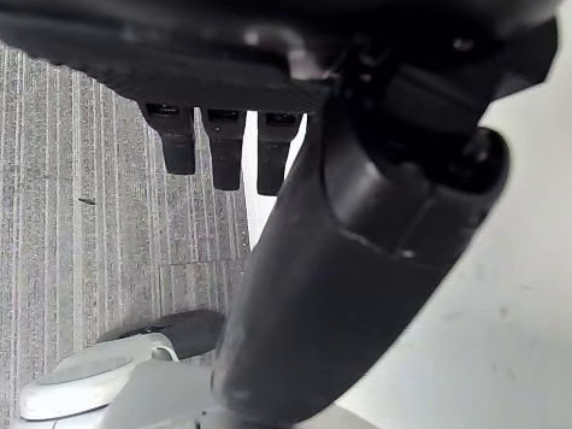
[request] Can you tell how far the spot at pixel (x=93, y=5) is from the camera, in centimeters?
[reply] Approximately 4.2 centimeters
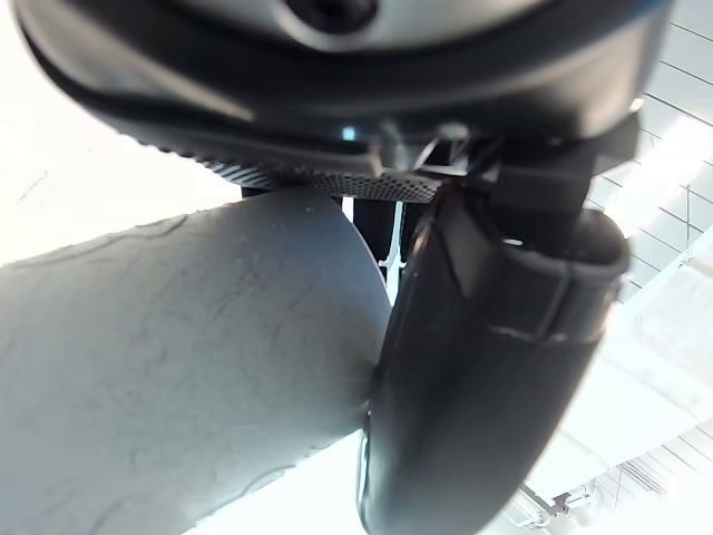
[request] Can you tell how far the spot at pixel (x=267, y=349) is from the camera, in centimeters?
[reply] Approximately 7.6 centimeters
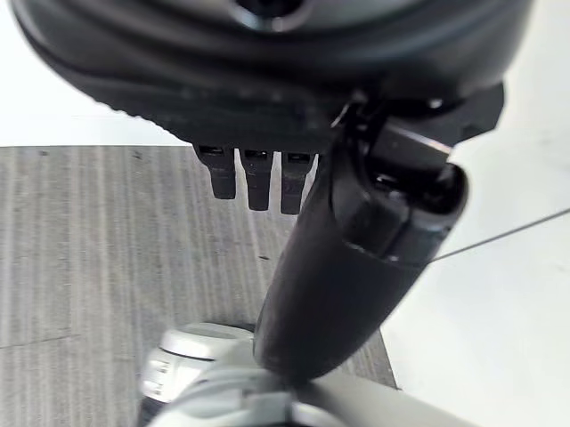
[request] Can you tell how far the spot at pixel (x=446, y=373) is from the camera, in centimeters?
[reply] Approximately 54.9 centimeters
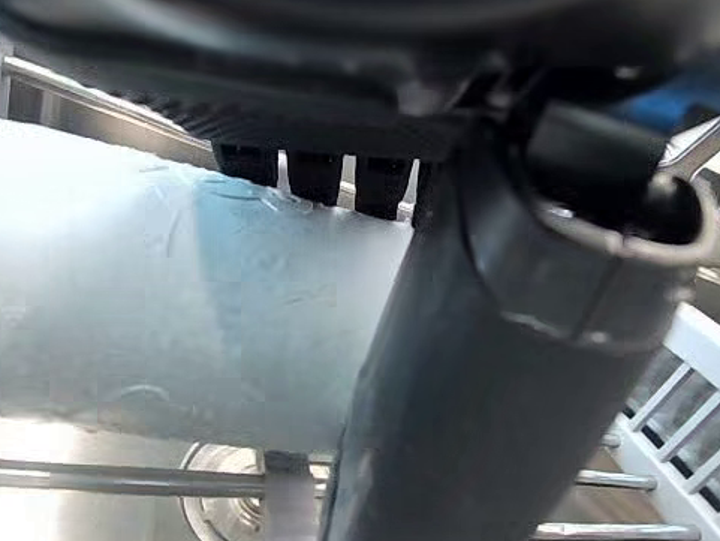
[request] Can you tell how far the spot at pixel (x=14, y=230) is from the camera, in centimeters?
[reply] Approximately 8.7 centimeters
